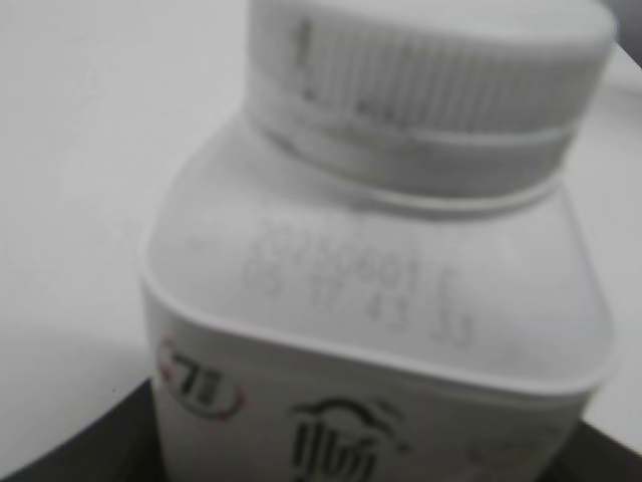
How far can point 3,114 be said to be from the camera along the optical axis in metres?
0.23

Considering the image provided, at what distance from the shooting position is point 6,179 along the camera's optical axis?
200mm

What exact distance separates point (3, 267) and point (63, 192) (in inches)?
1.57

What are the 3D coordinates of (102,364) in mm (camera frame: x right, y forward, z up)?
(-68, 153, -42)

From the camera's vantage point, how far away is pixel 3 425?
0.14 metres

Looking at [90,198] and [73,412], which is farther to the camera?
[90,198]

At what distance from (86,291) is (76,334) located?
17 millimetres

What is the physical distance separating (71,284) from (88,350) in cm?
2.8

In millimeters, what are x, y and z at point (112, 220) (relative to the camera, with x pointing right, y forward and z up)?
(-83, 194, 3)

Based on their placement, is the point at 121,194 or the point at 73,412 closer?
the point at 73,412

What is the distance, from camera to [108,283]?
17.3 centimetres

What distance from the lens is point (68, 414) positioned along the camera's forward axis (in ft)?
0.46

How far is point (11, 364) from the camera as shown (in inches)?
5.85

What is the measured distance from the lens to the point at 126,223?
19.5 cm

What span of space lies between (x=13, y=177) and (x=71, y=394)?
10.4 centimetres

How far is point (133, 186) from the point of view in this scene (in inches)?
8.28
